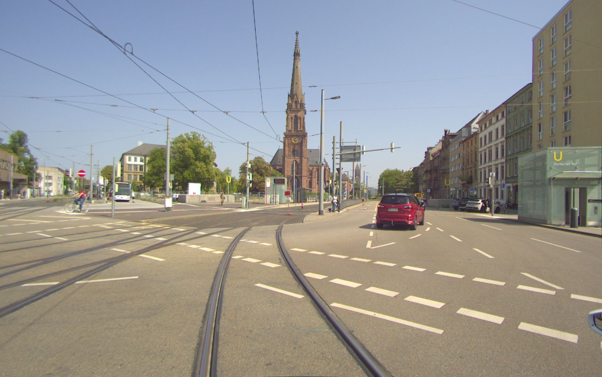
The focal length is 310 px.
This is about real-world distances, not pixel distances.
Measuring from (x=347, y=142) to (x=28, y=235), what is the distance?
24.7 metres

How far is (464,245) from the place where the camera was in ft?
28.5

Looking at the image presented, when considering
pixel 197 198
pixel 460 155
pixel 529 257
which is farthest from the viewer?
pixel 460 155

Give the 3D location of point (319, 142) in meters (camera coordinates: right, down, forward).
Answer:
(1.22, -3.49, 23.15)

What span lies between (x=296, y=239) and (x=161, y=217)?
10224 millimetres

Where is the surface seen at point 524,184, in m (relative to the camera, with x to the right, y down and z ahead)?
(14.10, -0.38, 19.73)

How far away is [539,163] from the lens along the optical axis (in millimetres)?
18133

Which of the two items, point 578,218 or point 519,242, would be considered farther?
point 578,218

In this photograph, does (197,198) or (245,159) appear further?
(197,198)

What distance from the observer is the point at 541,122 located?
40.9m

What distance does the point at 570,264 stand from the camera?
6584mm

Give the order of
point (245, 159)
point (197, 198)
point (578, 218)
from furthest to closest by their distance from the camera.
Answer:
point (197, 198) → point (245, 159) → point (578, 218)

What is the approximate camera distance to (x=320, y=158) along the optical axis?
75.2ft

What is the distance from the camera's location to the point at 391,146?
29.0 m

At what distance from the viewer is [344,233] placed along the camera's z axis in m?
11.1

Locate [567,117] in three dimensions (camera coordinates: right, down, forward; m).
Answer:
(29.27, -7.79, 34.20)

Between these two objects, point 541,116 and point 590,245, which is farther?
point 541,116

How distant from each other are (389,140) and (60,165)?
91.6 feet

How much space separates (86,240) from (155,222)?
5.34 meters

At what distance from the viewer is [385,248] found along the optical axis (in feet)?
26.9

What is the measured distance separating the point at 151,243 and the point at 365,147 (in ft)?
77.4

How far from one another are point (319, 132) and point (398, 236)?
46.0 feet

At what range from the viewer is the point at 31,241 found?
848 cm
